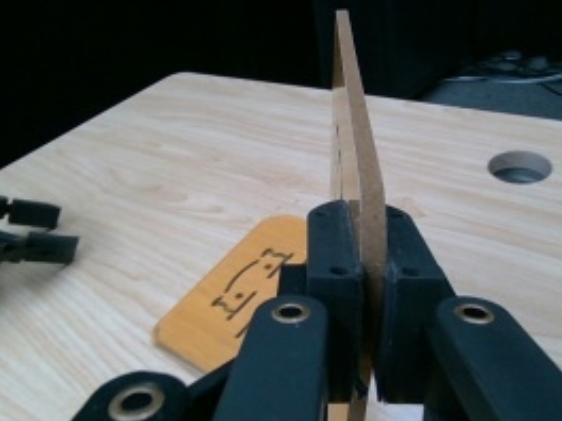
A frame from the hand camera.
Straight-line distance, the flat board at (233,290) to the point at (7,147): 91 centimetres.
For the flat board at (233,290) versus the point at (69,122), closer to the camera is the flat board at (233,290).
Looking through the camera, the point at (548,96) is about 164 centimetres away.
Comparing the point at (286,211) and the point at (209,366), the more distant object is the point at (286,211).
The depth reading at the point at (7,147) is 103 centimetres.
